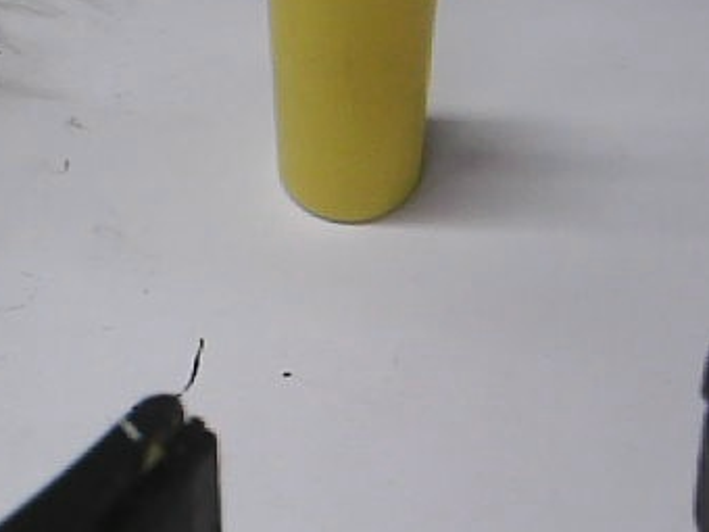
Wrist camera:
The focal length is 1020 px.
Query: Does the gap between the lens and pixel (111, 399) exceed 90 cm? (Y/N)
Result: N.
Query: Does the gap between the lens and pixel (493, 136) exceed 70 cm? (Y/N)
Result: N.
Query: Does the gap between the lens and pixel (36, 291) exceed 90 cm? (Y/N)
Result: N.
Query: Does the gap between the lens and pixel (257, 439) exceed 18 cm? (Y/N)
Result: Y.
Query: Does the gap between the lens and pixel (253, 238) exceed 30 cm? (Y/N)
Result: Y.
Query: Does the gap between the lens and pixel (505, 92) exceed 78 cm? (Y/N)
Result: N.
